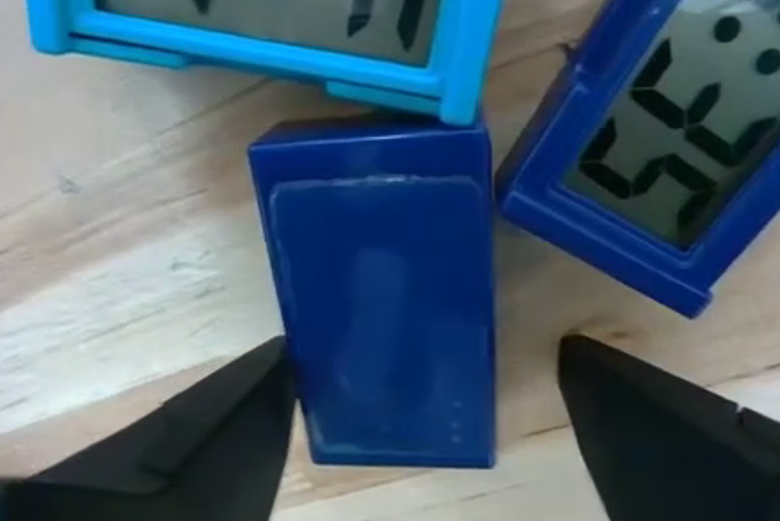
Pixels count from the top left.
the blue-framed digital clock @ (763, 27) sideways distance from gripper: Right 3.6 cm
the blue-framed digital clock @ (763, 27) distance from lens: 6.8 cm
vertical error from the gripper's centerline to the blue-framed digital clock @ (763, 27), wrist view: Up 5.8 cm
